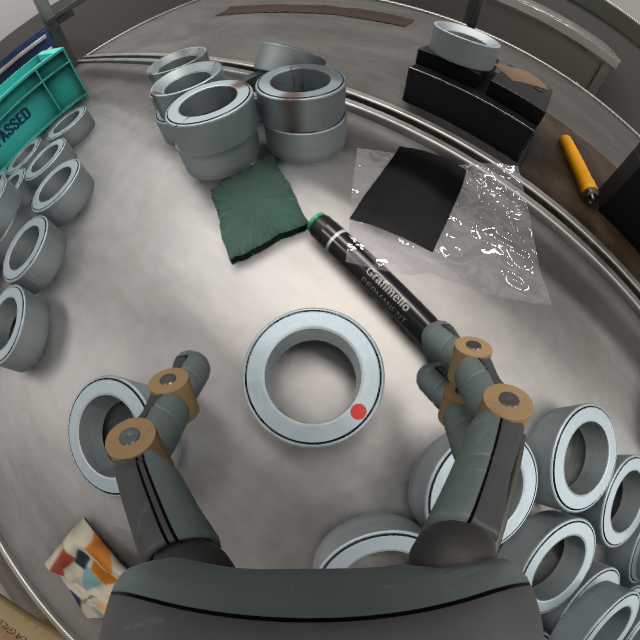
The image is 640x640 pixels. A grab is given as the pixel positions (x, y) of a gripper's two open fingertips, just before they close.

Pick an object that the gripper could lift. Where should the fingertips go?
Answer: [[233, 399], [395, 363]]

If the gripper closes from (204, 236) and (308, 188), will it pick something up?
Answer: Yes

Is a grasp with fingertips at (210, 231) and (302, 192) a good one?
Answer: Yes

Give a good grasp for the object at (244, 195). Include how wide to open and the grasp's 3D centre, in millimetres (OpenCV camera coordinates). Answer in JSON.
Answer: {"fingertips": [[198, 224], [313, 189]], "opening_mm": 88, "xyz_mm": [-46, -82, 204]}

